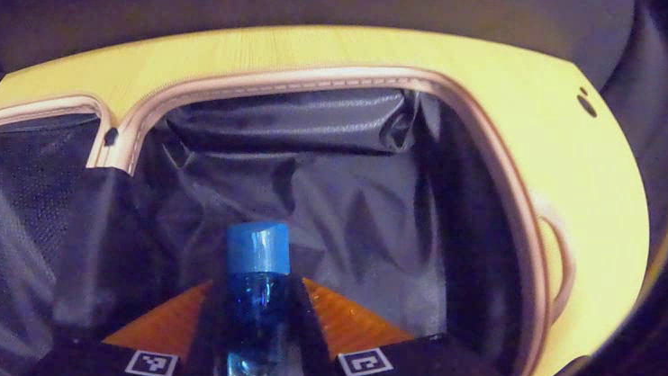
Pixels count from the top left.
From where the picture was taken, the small blue bottle at [257, 312] is about 0.122 meters away.
The distance from the camera to the spot at pixel [379, 105] exceeds that to the spot at pixel [91, 163] by 0.074 meters.
Relative to the camera, the spot at pixel [294, 97] sits at a depth of 0.176 meters.
